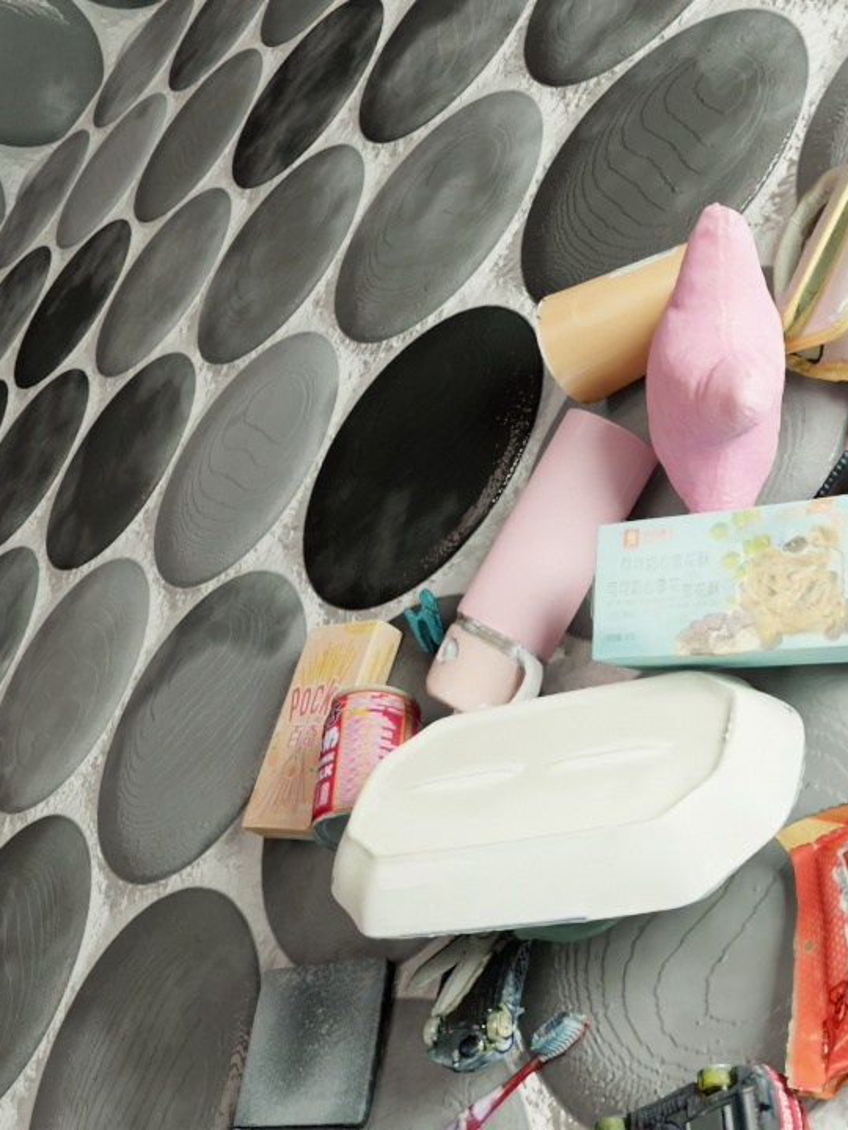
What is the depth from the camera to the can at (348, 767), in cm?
91.5
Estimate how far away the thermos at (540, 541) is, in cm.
87.9
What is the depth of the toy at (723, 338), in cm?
79.8
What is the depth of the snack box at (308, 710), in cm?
101.4
